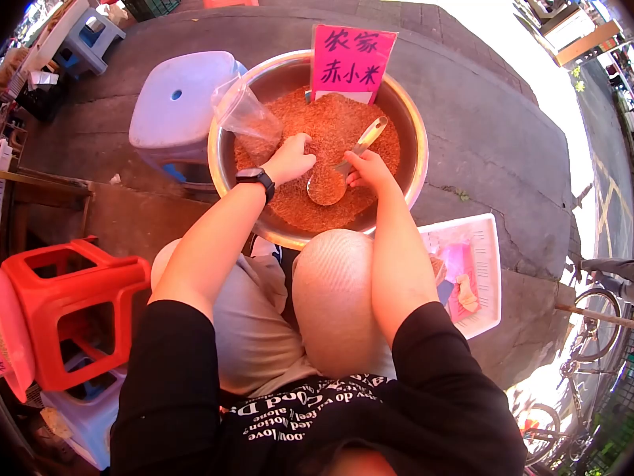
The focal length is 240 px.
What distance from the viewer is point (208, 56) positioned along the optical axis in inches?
16.10

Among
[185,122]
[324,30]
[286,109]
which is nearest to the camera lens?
[324,30]

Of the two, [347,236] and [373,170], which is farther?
[373,170]

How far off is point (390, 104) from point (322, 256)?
373 mm

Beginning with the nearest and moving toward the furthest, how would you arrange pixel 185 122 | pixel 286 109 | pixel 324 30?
1. pixel 324 30
2. pixel 185 122
3. pixel 286 109

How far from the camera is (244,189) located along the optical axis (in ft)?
0.982

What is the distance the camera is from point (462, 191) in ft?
2.864

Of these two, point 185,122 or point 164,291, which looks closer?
point 164,291

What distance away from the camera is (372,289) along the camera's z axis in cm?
28.0

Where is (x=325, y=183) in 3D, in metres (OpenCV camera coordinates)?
(0.016, -0.107, 0.466)

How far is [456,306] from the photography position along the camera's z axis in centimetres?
67.9

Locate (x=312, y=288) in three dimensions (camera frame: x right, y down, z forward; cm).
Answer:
(-0.5, 6.0, 28.9)

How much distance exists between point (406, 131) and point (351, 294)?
1.182ft

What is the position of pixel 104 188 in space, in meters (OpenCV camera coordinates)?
(-0.744, -0.172, 0.595)

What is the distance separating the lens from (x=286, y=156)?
359 mm

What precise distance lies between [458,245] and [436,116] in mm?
560

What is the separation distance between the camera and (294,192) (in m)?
0.476

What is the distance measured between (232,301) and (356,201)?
321 mm

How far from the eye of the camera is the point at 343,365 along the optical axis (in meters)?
0.318

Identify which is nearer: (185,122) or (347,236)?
(347,236)

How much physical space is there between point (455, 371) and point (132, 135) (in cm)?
69.1

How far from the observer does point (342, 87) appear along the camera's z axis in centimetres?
42.1

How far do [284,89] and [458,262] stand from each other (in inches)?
27.95
